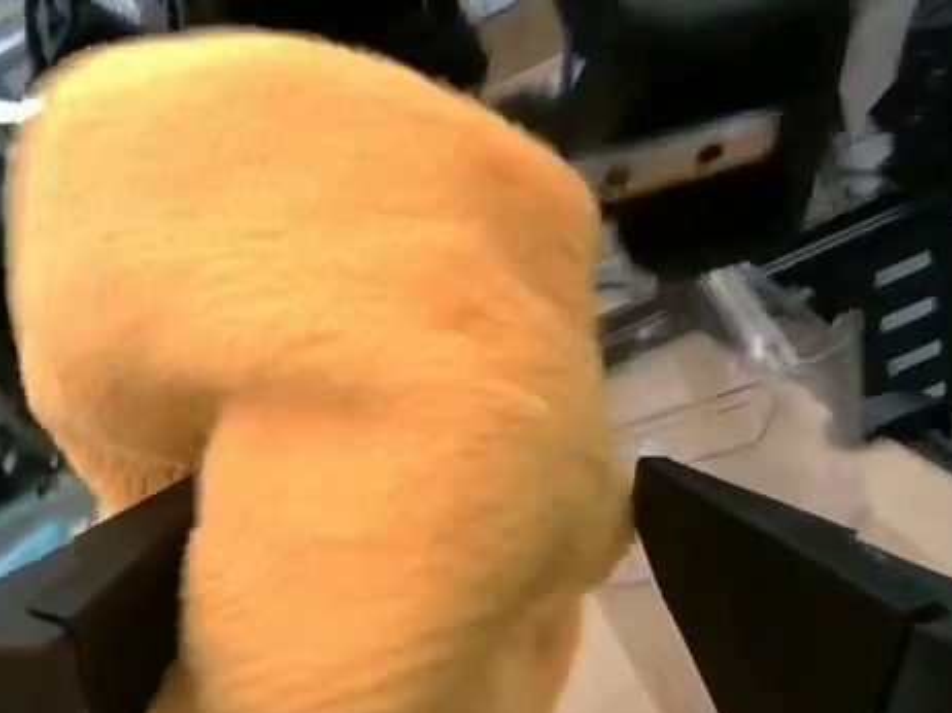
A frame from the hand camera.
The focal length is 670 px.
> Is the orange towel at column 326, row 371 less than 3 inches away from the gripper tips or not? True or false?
true
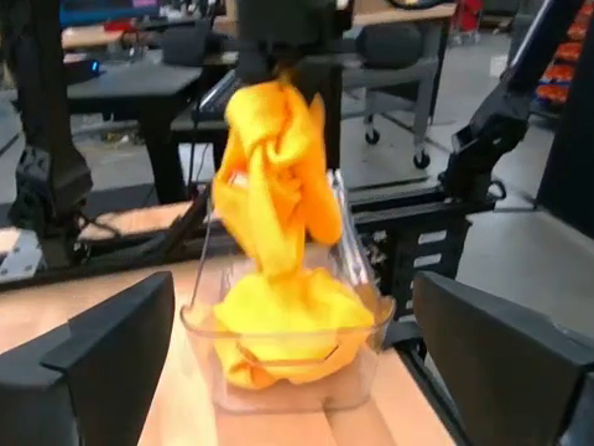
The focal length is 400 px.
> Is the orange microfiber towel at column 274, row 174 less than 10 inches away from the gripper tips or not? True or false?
true
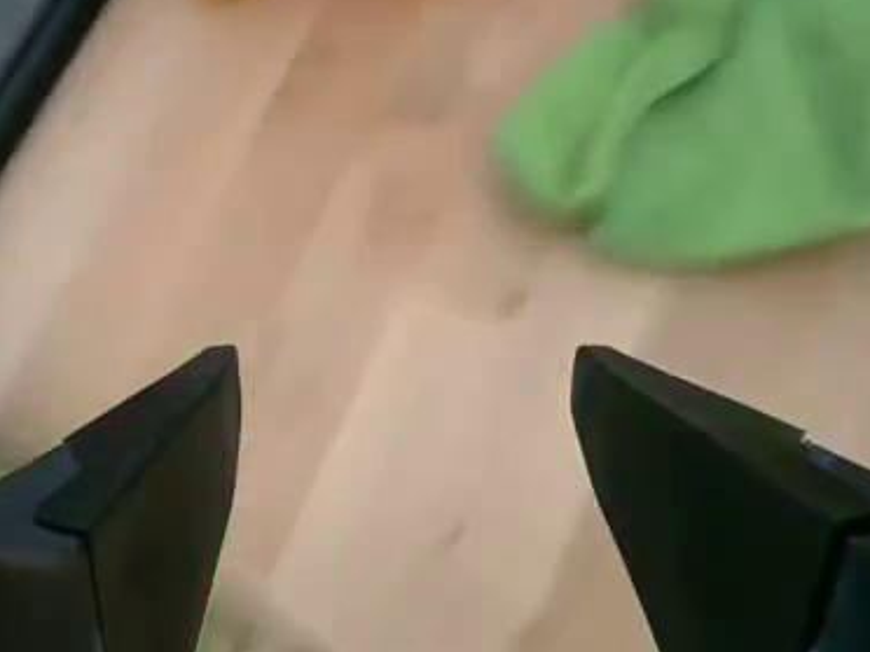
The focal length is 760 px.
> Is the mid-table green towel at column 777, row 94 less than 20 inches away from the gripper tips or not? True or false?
true
